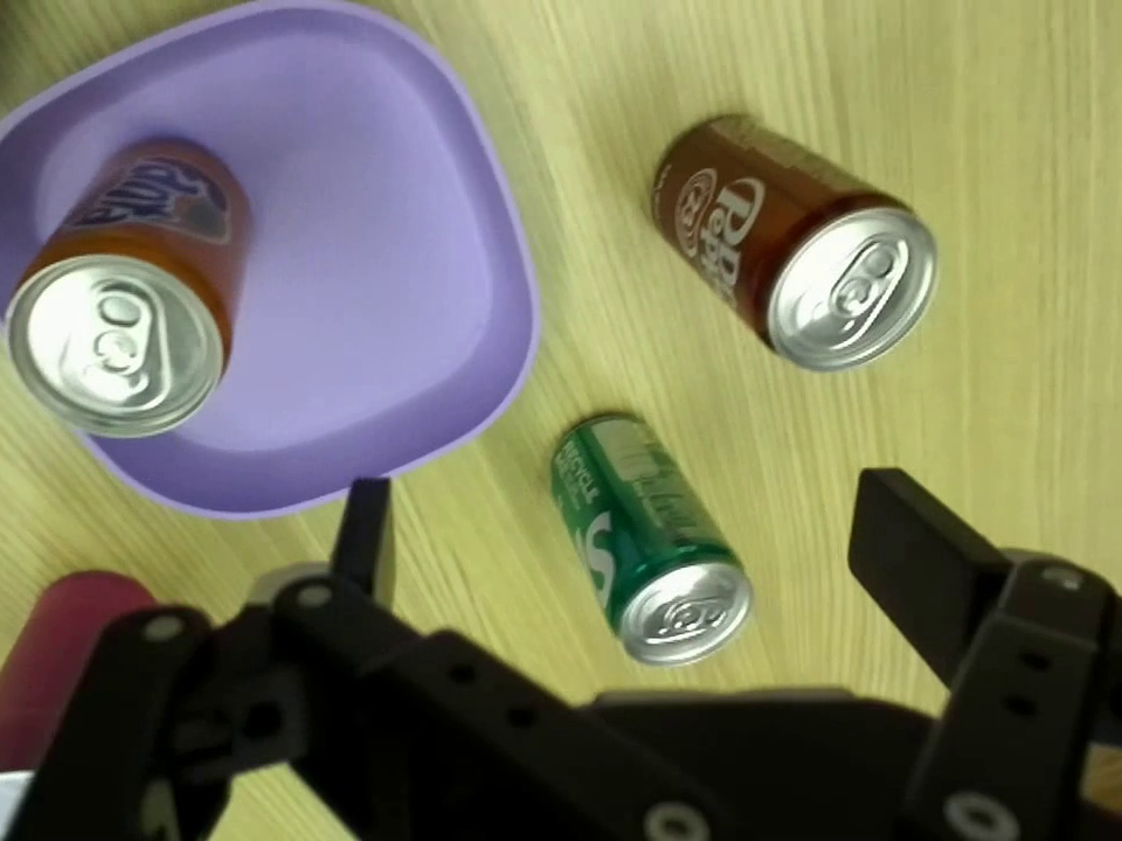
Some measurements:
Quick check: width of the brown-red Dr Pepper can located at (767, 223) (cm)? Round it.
Edge to edge, the brown-red Dr Pepper can located at (767, 223) spans 6 centimetres.
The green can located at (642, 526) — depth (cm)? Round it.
The camera sees the green can located at (642, 526) at a depth of 33 centimetres.
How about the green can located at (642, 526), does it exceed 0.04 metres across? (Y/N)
Y
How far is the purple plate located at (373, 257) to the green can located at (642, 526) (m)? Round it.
The real-world distance between the purple plate located at (373, 257) and the green can located at (642, 526) is approximately 0.15 metres.
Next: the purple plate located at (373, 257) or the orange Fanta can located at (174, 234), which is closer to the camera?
Of the purple plate located at (373, 257) and the orange Fanta can located at (174, 234), the shallower in depth is the orange Fanta can.
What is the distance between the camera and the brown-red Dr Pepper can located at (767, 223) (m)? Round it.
The camera sees the brown-red Dr Pepper can located at (767, 223) at a depth of 0.26 metres.
